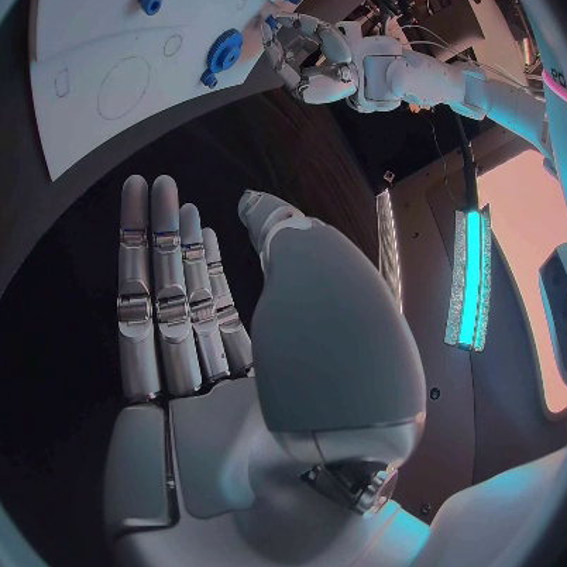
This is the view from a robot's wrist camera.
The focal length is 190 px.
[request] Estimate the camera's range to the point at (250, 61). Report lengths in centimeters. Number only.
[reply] 26.5
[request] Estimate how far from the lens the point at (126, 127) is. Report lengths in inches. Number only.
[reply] 5.7
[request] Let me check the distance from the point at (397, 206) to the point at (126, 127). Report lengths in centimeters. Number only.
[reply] 312.8
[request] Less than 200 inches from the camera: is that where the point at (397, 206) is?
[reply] yes
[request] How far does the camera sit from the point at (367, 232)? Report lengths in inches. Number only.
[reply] 85.4
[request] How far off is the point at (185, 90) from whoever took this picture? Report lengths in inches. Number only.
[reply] 7.6
